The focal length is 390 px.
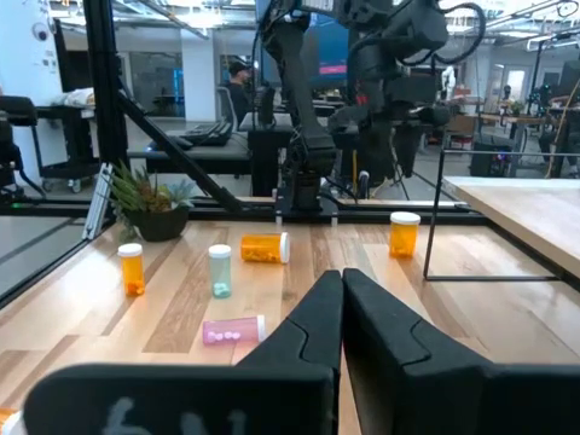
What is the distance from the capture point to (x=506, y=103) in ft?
13.428

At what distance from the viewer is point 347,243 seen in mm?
697

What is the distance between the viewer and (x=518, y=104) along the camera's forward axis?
4104 mm

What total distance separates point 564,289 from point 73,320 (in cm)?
66.5

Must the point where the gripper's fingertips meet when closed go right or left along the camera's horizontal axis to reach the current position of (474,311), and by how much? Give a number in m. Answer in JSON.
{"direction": "right", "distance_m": 0.222}

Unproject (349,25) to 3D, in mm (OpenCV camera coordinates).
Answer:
(87, -277, 562)

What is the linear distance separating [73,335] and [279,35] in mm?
594

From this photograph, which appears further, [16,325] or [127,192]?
[127,192]

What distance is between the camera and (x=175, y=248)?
0.670 metres

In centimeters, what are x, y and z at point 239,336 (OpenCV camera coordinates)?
(-5.4, 12.9, 42.5)

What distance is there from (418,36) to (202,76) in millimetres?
3663

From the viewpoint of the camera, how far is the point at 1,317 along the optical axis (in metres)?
0.469

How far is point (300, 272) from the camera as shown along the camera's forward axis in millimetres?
589

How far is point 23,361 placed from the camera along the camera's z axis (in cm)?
39.9

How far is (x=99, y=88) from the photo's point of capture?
68.8 centimetres

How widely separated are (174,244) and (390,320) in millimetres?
646

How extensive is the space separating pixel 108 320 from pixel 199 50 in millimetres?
3758

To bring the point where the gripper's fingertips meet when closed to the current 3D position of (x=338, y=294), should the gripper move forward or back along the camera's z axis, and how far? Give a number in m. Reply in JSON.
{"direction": "back", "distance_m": 0.022}

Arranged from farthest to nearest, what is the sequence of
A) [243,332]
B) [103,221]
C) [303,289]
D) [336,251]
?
[103,221], [336,251], [303,289], [243,332]

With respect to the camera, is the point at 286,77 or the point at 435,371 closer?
the point at 435,371

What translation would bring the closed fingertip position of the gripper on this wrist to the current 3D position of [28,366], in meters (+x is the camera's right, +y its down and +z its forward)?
(-0.272, 0.128, 0.283)

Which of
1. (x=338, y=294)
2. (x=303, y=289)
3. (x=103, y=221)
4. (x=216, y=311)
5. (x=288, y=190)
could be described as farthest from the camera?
(x=288, y=190)

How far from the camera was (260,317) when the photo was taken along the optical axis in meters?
0.442

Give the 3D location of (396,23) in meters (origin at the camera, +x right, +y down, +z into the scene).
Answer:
(0.139, -0.251, 0.499)

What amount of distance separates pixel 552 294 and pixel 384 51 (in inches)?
16.30

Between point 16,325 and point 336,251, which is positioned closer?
point 16,325

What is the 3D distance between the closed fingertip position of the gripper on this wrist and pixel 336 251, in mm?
559
